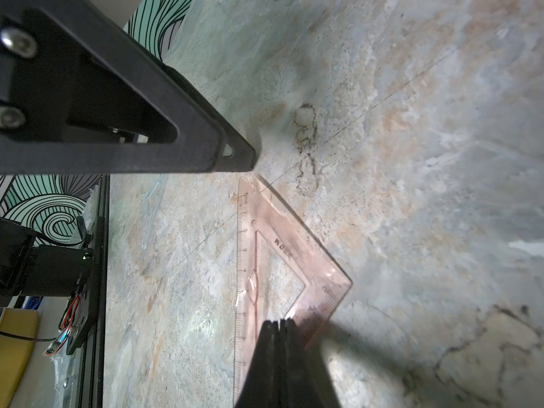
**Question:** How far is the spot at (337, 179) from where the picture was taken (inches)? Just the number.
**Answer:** 4.0

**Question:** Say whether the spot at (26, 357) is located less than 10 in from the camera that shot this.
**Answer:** No.

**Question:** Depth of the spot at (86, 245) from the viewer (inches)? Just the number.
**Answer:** 15.2

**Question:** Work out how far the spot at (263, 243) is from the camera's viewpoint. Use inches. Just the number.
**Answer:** 4.9

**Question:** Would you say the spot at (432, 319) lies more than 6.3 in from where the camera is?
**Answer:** No.

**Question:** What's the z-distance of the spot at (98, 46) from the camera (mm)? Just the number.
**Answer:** 74

